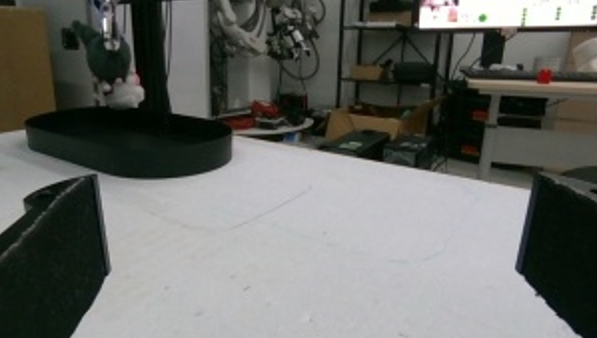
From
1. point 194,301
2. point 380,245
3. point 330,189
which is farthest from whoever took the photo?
point 330,189

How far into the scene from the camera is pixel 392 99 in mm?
3331

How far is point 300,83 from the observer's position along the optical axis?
360.4 centimetres

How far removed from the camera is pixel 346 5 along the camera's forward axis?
3.314 metres

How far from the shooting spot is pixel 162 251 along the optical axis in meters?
0.276

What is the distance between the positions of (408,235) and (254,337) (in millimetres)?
151

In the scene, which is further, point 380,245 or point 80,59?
point 80,59

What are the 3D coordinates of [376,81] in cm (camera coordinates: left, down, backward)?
(-54.2, -62.1, -312.1)

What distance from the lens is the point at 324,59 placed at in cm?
347.6

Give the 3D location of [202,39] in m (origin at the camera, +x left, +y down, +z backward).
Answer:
(0.526, -0.708, -2.340)

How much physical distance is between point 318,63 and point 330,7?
1.396 feet

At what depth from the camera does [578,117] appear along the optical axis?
6.952 ft

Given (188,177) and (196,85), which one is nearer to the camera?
(188,177)

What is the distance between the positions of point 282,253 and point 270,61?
131.37 inches

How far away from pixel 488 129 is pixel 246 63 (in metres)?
1.828

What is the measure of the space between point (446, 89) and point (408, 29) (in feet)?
1.515

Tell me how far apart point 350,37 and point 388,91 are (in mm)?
529

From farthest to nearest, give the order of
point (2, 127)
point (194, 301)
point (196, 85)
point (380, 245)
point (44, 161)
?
1. point (196, 85)
2. point (2, 127)
3. point (44, 161)
4. point (380, 245)
5. point (194, 301)

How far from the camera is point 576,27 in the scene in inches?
59.90

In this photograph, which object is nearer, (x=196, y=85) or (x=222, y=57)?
(x=196, y=85)

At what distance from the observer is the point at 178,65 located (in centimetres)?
224.7

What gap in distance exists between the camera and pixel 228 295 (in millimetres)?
234

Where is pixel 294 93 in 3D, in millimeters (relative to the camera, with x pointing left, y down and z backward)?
(41, -631, -3628)
